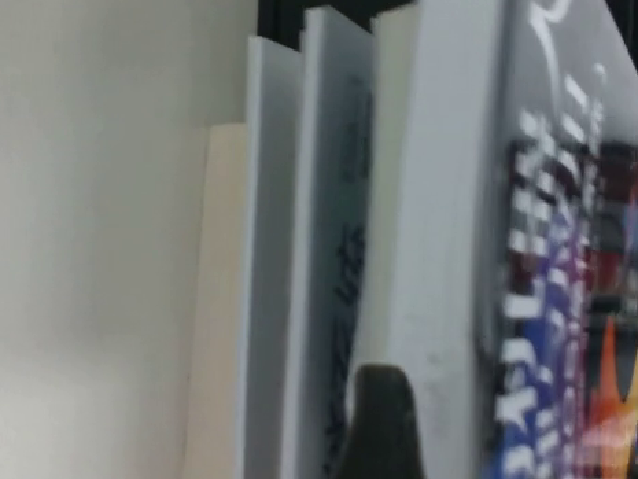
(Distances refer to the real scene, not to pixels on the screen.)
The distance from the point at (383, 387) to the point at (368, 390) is 0.2 cm.
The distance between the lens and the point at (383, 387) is 10.3 cm.
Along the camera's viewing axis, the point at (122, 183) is 23.0 cm out.
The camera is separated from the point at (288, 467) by 19.0 cm.
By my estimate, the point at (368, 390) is 10.2 cm from the camera.
